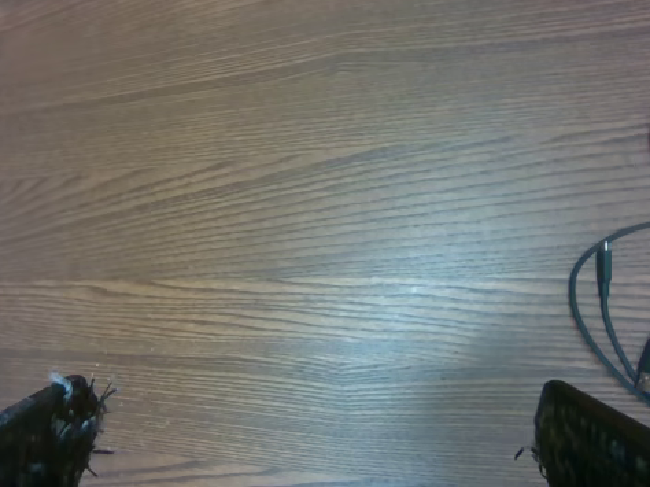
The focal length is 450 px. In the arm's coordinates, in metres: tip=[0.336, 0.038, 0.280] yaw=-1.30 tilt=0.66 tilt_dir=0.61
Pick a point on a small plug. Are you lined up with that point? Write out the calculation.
Small plug: pixel (605, 253)
Going straight down, the gripper lands at: (409, 342)
Gap right in the picture: about 0.150 m
Gap up in the picture: about 0.070 m
Picture right, in the arm's axes = (cos(yaw), sin(yaw)) = (cos(-1.30), sin(-1.30)) = (0.267, -0.964)
Picture up, in the arm's axes = (-sin(yaw), cos(yaw)) = (0.964, 0.267)
Move = gap right * picture right + gap up * picture up = 0.150 * (0.267, -0.964) + 0.070 * (0.964, 0.267) = (0.108, -0.126) m
Goal = tip + move = (0.336, 0.038) + (0.108, -0.126) = (0.444, -0.088) m
Length of the move = sqrt(0.108^2 + (-0.126)^2) = 0.166 m
Lined up (within 0.02 m)? 0.166 >= 0.02, so no
